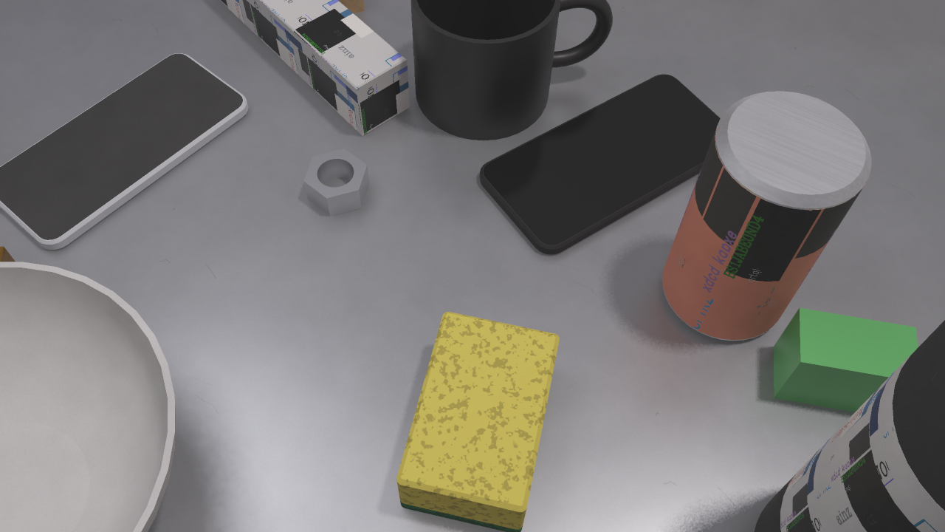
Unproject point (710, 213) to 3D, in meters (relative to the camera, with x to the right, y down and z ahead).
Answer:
(0.107, -0.023, 0.387)

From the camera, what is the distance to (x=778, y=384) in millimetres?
429

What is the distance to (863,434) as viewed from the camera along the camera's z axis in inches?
11.32

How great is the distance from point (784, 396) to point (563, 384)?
0.110 m

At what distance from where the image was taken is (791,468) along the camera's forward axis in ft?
1.357

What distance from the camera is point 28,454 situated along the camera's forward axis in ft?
1.333

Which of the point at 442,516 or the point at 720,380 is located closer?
the point at 442,516

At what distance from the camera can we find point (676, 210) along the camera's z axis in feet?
1.631

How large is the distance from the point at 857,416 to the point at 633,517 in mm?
131

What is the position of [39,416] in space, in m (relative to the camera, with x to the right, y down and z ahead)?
(-0.210, 0.073, 0.416)

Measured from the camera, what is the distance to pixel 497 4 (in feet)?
1.763

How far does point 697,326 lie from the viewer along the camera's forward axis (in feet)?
1.463

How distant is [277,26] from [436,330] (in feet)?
0.733

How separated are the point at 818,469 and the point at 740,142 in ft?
0.448

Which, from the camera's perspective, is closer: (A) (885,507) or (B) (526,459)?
(A) (885,507)

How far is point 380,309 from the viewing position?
45.7 cm

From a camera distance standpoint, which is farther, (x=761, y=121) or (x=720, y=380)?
(x=720, y=380)

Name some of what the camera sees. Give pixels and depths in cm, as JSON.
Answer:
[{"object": "sponge", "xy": [478, 423], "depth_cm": 38.5}, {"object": "can", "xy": [763, 211], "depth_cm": 36.0}]
